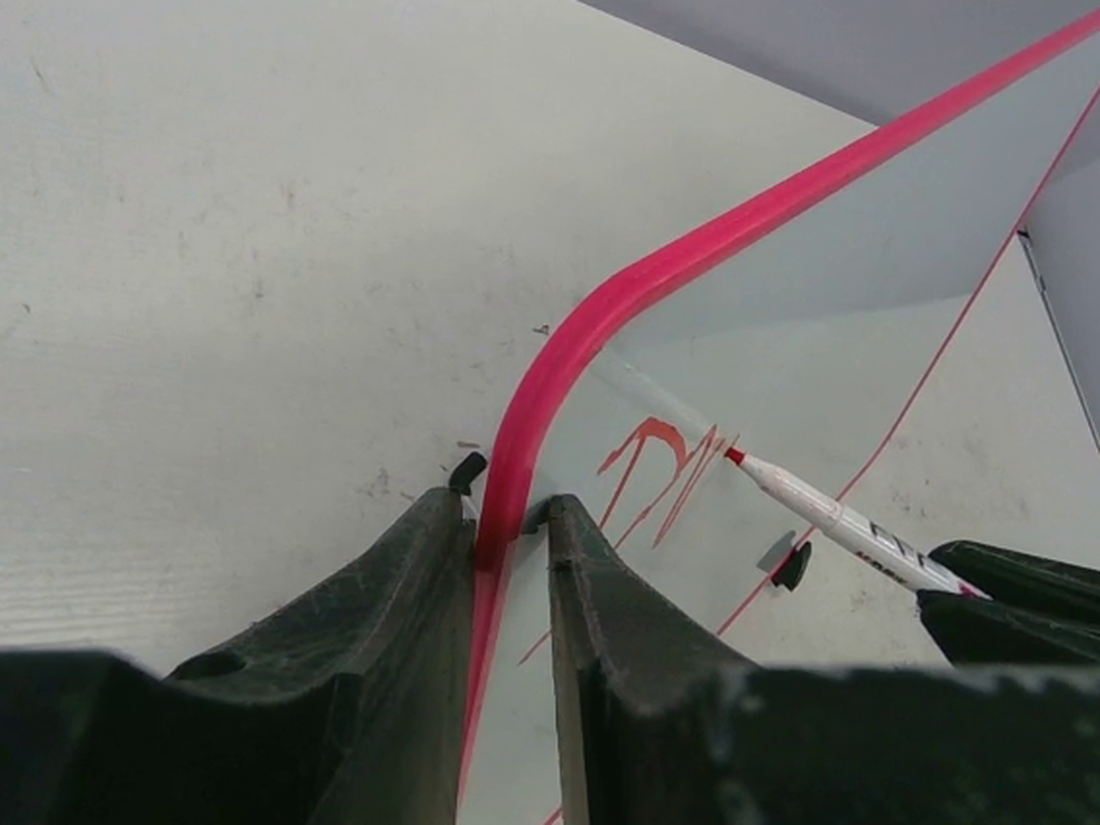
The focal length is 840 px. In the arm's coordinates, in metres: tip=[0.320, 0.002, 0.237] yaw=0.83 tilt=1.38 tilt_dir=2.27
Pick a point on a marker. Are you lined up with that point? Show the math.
Marker: at (837, 519)
Where the gripper would land, going straight down: (504, 508)
Gap right in the image ≈ 0.112 m
Gap up in the image ≈ 0.024 m
Image right, in the arm's axes = (cos(yaw), sin(yaw)) = (cos(0.83), sin(0.83)) = (0.675, 0.738)
Image up, in the arm's axes = (-sin(yaw), cos(yaw)) = (-0.738, 0.675)
Move = gap right × image right + gap up × image up = 0.112 × (0.675, 0.738) + 0.024 × (-0.738, 0.675) = (0.058, 0.099) m
New position = tip + move = (0.320, 0.002) + (0.058, 0.099) = (0.378, 0.101) m
Distance to move = √(0.058² + 0.099²) = 0.115 m
Lined up (within 0.02 m)? 0.115 ≥ 0.02, so no
